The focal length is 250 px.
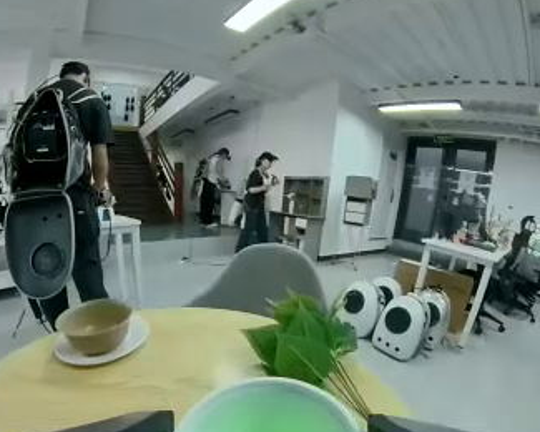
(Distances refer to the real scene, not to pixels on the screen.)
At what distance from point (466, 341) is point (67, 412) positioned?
7.906 ft

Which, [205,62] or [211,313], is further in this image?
[205,62]

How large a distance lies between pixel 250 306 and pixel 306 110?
4093 millimetres

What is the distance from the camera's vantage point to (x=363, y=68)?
3.449m

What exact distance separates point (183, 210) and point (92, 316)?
557.6 cm

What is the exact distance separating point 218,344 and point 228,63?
4.196 meters

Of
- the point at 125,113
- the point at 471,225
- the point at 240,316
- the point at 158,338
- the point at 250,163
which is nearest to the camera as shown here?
the point at 158,338

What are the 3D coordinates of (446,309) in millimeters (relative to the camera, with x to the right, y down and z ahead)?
(1298, 608, 1513)

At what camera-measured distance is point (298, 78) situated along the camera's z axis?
403.6cm

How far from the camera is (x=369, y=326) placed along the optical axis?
1.615 m

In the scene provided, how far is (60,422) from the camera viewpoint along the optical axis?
0.521ft

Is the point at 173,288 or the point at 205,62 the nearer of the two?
the point at 173,288

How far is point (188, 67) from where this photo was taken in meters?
3.456

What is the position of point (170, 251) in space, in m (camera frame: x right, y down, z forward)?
(-1.439, 0.467, 3.480)

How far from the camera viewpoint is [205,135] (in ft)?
22.033

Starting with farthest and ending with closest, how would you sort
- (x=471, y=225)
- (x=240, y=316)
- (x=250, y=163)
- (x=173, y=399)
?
1. (x=250, y=163)
2. (x=471, y=225)
3. (x=240, y=316)
4. (x=173, y=399)

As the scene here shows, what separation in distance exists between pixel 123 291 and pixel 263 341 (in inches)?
86.21

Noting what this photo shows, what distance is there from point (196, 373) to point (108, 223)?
1.538 meters

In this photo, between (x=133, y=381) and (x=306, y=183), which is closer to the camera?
(x=133, y=381)

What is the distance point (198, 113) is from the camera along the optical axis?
19.411 feet

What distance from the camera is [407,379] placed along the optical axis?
3.988 feet

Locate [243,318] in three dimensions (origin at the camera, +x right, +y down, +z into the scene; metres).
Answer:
(-0.051, 0.189, 0.441)

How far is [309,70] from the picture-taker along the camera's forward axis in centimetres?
373.3
